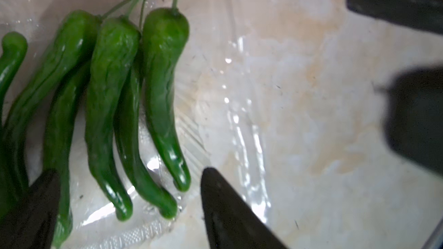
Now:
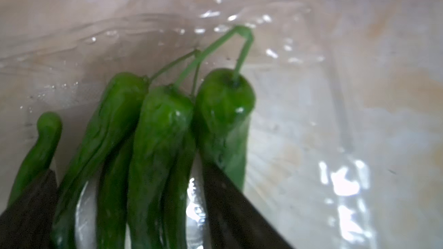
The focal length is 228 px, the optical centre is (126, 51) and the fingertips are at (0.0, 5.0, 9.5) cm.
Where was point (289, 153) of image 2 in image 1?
[204, 76]
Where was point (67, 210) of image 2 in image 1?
[19, 125]
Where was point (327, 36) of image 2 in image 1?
out of view
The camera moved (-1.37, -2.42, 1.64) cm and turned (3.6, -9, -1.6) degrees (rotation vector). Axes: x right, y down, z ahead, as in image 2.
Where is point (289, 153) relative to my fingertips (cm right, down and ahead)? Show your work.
Same point in image 1: (204, 76)
Lens distortion: small
Corrected for the turn = (204, 76) rotated by (-3.6, 9, 1.6) degrees = (247, 96)
Parallax in y = 96 - 153 = -57 px
Pixels from centre = 96 - 51 = 45 px
Depth = (focal length * move down - pixels from centre * move ahead) / parallax = (228 * (-2.42) - 45 * 1.64) / (-57) = (-551.76 - 73.8) / (-57) = -625.56 / (-57) = 11.0 cm
Right of the camera ≈ 7.9 cm
Down from the camera ≈ 4.6 cm
From the fingertips = (right, down, depth) - fingertips = (7.9, 4.6, 11.0) - (0.0, 5.0, 9.5) = (7.9, -0.4, 1.5) cm
Between the fingers? no
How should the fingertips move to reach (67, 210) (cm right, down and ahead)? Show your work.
Same point in image 1: (19, 125)
Lens distortion: small
Corrected for the turn = (19, 125) rotated by (-3.6, 9, 1.6) degrees = (56, 134)
Parallax in y = 134 - 210 = -76 px
Pixels from centre = 134 - 51 = 83 px
Depth = (focal length * move down - pixels from centre * move ahead) / parallax = (228 * (-2.42) - 83 * 1.64) / (-76) = (-551.76 - 136.12) / (-76) = -687.88 / (-76) = 9.1 cm
Right of the camera ≈ -2.3 cm
Down from the camera ≈ 5.9 cm
From the fingertips = (right, down, depth) - fingertips = (-2.3, 5.9, 9.1) - (0.0, 5.0, 9.5) = (-2.3, 0.9, -0.4) cm
Between the fingers? maybe
